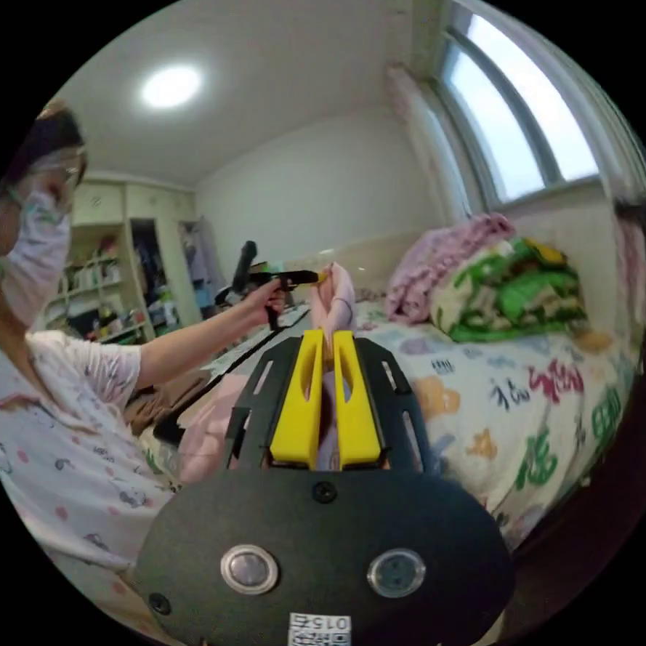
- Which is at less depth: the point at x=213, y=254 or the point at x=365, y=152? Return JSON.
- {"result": "point at x=365, y=152"}
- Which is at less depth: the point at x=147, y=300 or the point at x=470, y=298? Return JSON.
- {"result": "point at x=470, y=298"}
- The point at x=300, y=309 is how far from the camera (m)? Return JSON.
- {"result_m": 2.42}
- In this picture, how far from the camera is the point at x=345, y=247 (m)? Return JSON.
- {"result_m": 2.65}
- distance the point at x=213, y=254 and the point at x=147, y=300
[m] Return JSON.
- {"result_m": 1.37}
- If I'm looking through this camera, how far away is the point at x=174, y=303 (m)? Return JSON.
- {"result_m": 2.59}
